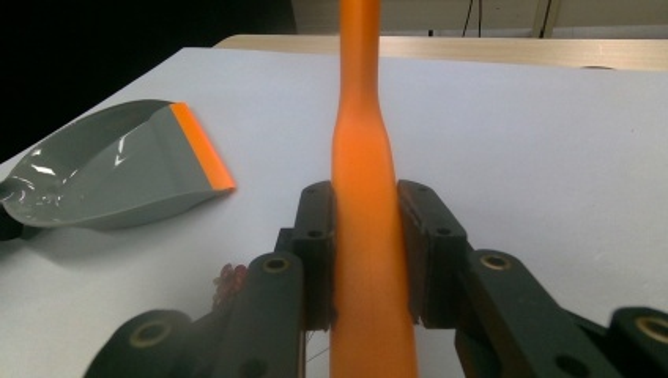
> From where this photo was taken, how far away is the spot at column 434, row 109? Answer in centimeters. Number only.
29.4
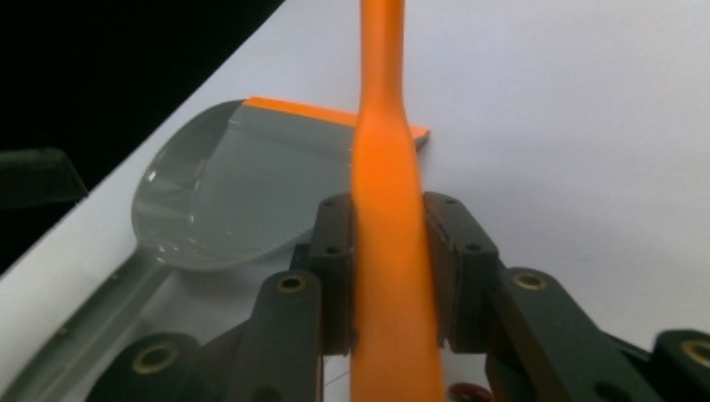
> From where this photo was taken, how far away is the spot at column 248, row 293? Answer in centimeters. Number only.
20.9
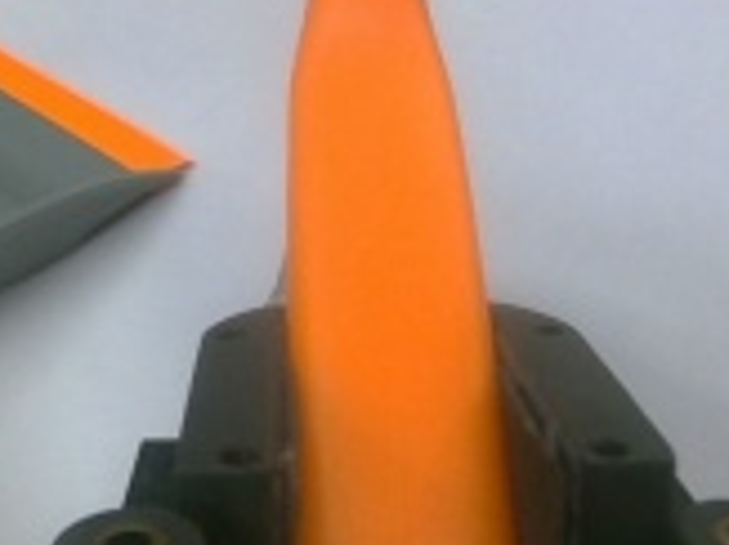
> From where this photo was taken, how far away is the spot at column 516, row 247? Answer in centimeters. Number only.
23.2
